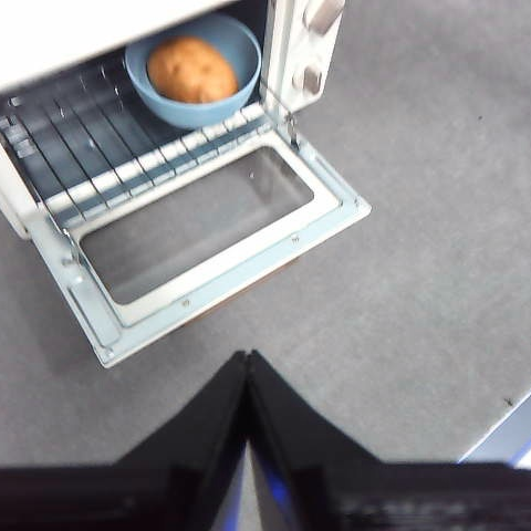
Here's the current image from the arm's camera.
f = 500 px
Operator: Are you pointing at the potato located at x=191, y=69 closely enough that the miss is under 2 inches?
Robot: No
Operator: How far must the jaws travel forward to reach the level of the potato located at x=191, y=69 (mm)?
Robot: Estimated 389 millimeters.
